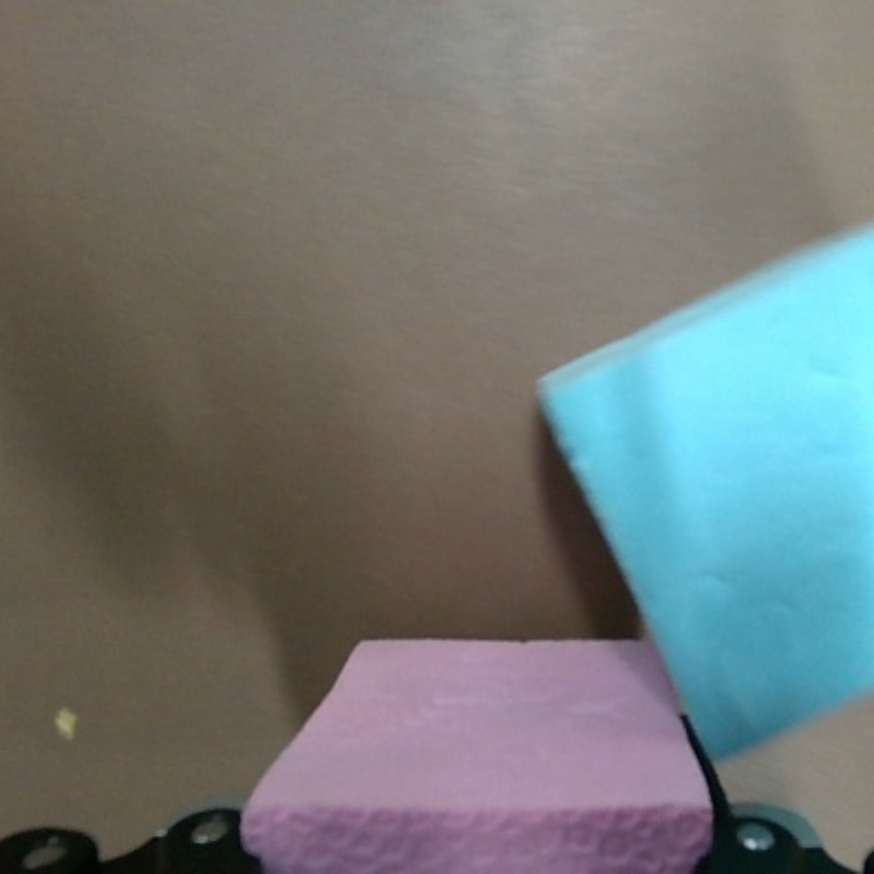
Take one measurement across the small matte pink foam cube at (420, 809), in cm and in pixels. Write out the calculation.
Actual size ≈ 5.8 cm
Endpoints: (246, 809), (709, 809)
Apparent size = 709 - 246 = 463 px
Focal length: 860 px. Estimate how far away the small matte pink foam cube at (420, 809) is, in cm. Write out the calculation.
Distance from the camera = focal length * actual size / apparent size = 860 * 5.8 / 463 = 10.8 cm
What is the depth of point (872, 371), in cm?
11.5
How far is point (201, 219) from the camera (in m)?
0.17
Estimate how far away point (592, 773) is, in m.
0.11
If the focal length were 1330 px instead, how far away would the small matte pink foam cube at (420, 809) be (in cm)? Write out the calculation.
Distance from the camera = focal length * actual size / apparent size = 1330 * 5.8 / 463 = 16.7 cm
